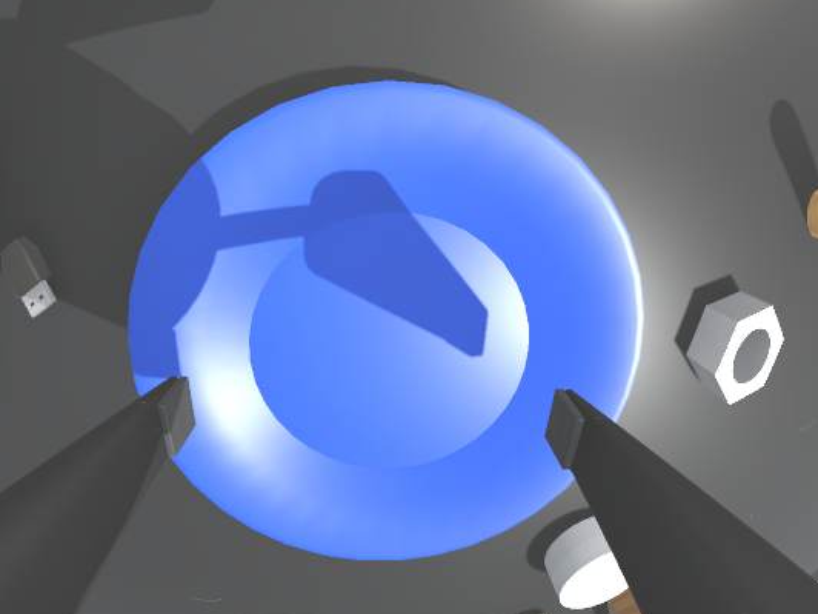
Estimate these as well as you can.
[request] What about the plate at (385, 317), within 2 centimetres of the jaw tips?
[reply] No
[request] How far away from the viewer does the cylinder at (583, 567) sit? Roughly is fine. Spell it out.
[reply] Sixteen centimetres
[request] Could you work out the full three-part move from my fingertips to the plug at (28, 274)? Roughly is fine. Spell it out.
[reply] Twelve centimetres left, three centimetres up and two centimetres forward
